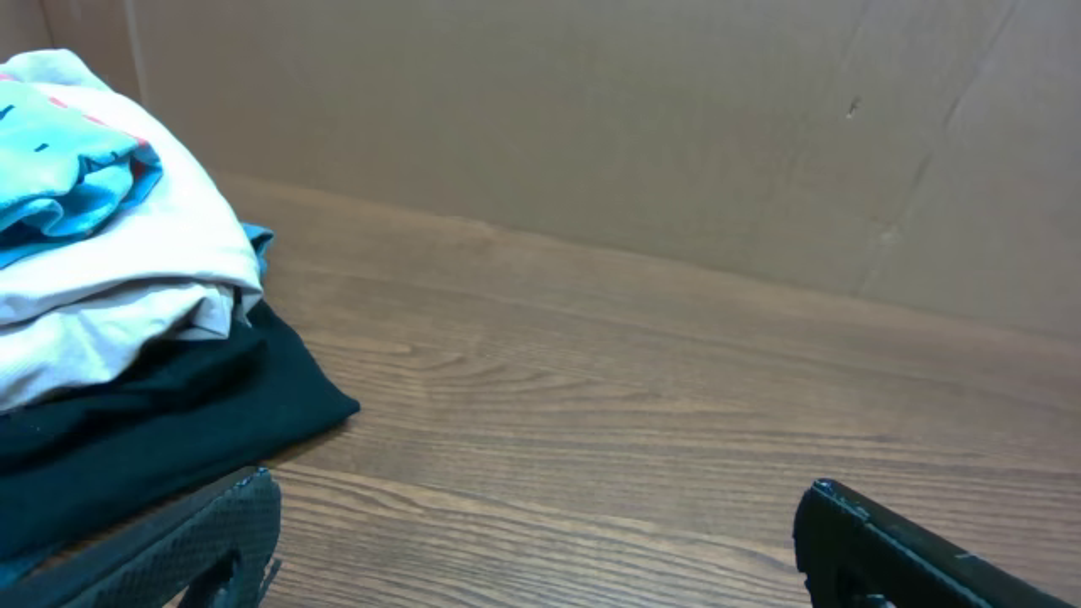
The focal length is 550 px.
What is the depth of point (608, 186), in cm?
59.5
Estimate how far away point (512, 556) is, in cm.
27.0
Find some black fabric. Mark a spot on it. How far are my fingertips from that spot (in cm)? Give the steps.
Where the fingertips would meet: at (537, 499), depth ≈ 9.5 cm
Black fabric: at (215, 402), depth ≈ 27.7 cm
Ahead = object depth - fingertip depth = 27.7 - 9.5 = 18.2 cm
Right of the fingertips ≈ -16.6 cm
Down from the fingertips ≈ 1.6 cm
Straight-line distance = √(ahead² + right² + down²) = √(18.2² + (-16.6)² + 1.6²) = 24.7 cm
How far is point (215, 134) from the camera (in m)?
0.587
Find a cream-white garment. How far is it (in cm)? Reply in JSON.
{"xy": [152, 281], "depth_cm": 24.8}
